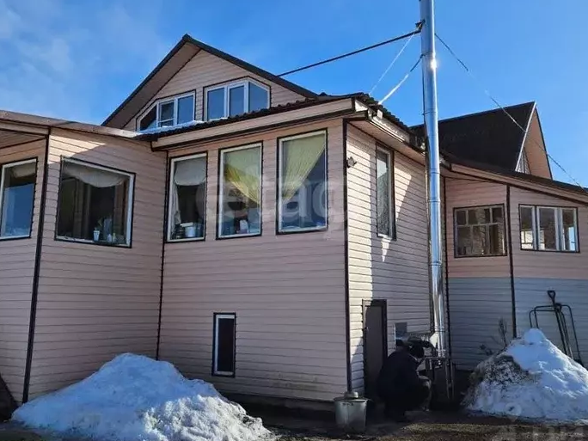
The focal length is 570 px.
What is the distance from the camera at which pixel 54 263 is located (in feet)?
29.8

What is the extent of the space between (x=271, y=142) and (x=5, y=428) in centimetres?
589

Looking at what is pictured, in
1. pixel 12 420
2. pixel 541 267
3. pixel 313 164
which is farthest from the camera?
pixel 541 267

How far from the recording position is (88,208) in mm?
9857

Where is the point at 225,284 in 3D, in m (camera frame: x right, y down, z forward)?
(-1.23, 1.15, 10.22)

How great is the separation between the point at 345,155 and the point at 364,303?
8.05 feet

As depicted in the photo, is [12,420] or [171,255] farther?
[171,255]

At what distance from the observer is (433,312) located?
33.9 feet

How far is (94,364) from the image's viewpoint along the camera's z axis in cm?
961

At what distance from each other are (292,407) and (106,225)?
4.54m

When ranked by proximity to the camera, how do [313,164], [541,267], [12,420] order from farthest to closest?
[541,267]
[313,164]
[12,420]

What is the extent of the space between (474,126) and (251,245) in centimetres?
1118

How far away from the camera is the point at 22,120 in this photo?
8.56 meters

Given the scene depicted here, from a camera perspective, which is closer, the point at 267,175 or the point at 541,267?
the point at 267,175

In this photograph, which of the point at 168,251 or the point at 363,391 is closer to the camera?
the point at 363,391

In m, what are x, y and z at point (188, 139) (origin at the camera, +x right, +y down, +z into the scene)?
(-1.97, -1.52, 10.56)

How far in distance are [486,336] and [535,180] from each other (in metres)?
3.90

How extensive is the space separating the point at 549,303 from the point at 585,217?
2337 mm

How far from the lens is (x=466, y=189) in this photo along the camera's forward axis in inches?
569

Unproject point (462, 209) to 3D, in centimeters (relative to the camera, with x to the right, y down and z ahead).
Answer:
(430, -30, 1456)

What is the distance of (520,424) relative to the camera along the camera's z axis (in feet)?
28.2

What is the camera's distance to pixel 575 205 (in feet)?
46.1

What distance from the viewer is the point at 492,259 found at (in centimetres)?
1402
